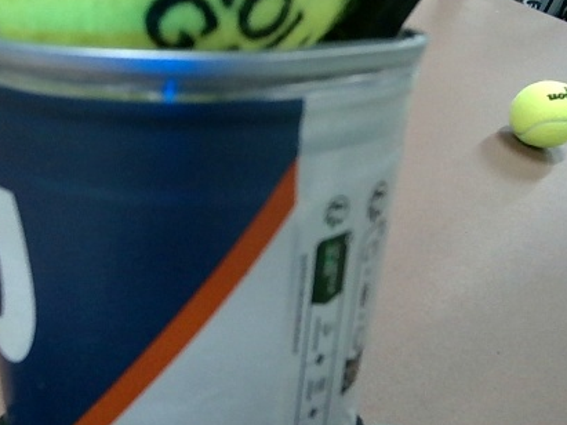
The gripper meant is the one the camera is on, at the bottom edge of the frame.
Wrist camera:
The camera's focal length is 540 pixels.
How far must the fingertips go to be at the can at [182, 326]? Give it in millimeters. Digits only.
104
